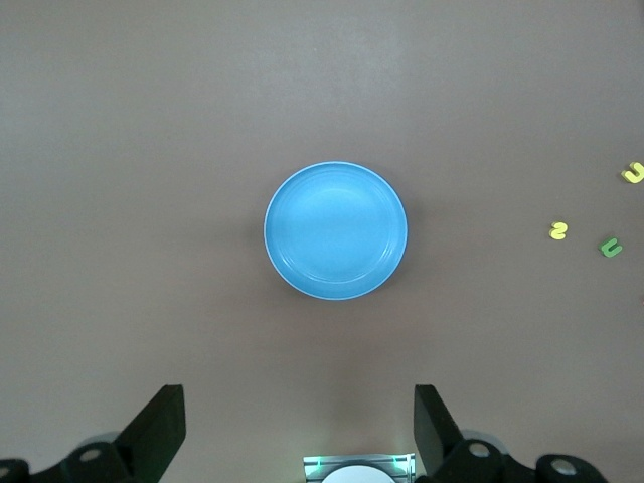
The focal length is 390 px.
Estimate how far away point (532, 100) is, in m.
0.506
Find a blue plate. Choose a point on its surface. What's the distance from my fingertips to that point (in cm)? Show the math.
Where the fingertips would meet: at (300, 393), depth ≈ 16.4 cm
Blue plate: at (336, 221), depth ≈ 55.2 cm
Ahead = object depth − fingertip depth = 55.2 − 16.4 = 38.8 cm
Right of the fingertips ≈ 2.6 cm
Down from the fingertips ≈ -9.6 cm
Distance = √(ahead² + right² + down²) = √(38.8² + 2.6² + (-9.6)²) = 40.1 cm
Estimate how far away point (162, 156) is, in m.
0.539
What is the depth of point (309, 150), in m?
0.532
